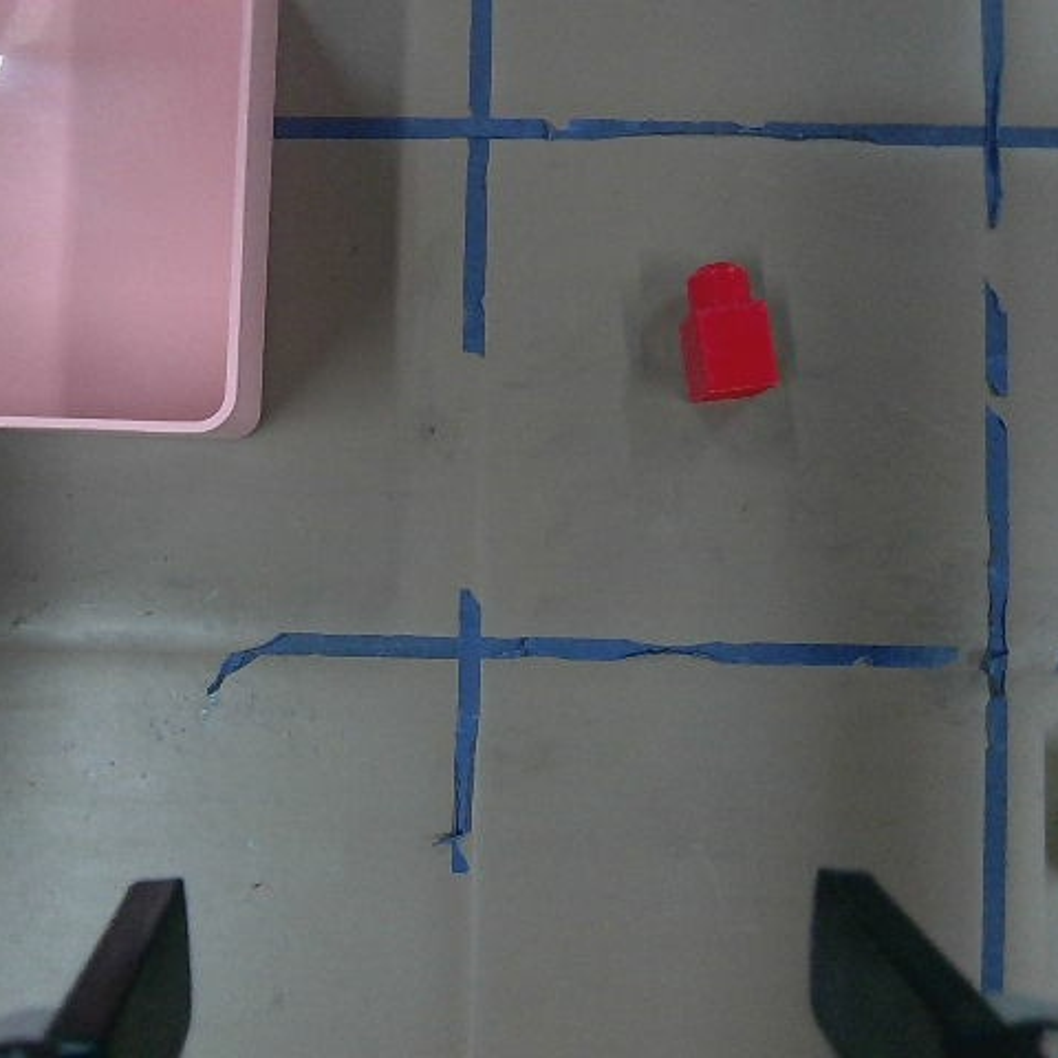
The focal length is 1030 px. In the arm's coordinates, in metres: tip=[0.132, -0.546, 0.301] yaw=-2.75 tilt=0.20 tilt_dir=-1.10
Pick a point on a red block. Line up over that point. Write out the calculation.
Red block: pixel (724, 336)
Going straight down, the gripper lands at: (460, 718)
Offset right in the image ≈ 0.116 m
Offset up in the image ≈ 0.162 m
Image right, in the arm's axes = (cos(yaw), sin(yaw)) = (cos(-2.75), sin(-2.75)) = (-0.924, -0.382)
Image up, in the arm's axes = (-sin(yaw), cos(yaw)) = (0.382, -0.924)
Move = offset right × image right + offset up × image up = 0.116 × (-0.924, -0.382) + 0.162 × (0.382, -0.924) = (-0.045, -0.194) m
Target = tip + move = (0.132, -0.546) + (-0.045, -0.194) = (0.087, -0.740) m
Length of the move = √((-0.045)² + (-0.194)²) = 0.199 m
Lined up before the move (within 0.02 m)? 0.199 ≥ 0.02, so no
